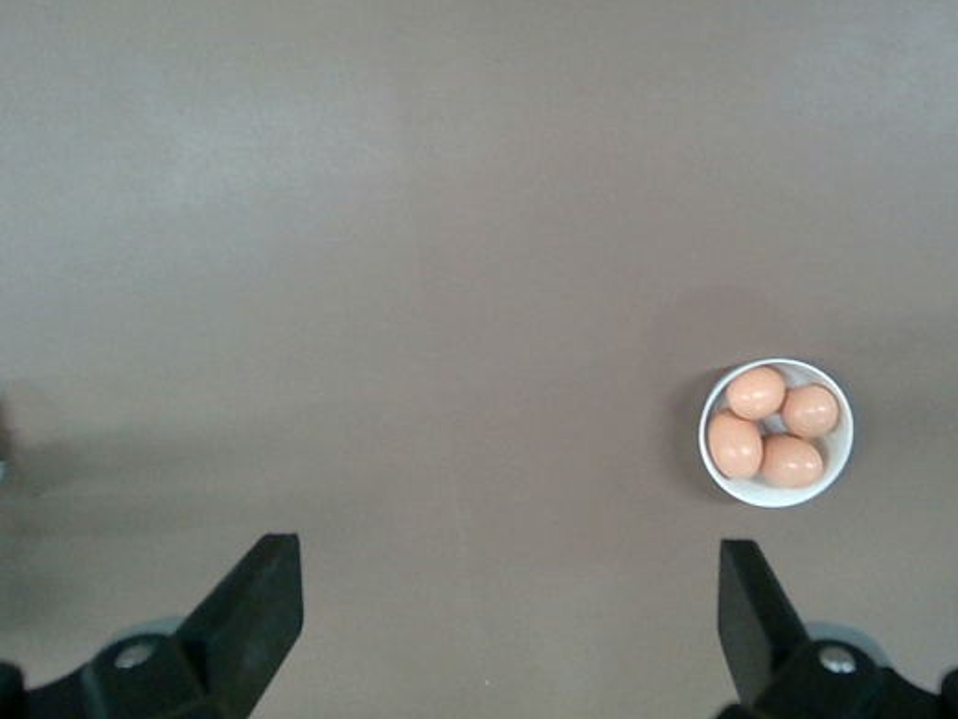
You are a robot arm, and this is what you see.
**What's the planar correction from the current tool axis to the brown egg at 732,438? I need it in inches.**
It's 5.7 in right and 3.7 in down in the gripper's frame.

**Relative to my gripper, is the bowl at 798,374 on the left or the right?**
Easy: right.

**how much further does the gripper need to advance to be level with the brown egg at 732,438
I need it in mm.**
Estimated 375 mm.

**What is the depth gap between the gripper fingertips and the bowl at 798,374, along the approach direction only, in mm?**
Roughly 397 mm ahead of the tips.

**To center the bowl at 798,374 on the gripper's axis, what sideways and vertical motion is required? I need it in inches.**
To line the gripper up with the bowl at 798,374 in its own frame, it should move 8.0 in right and 2.0 in down.

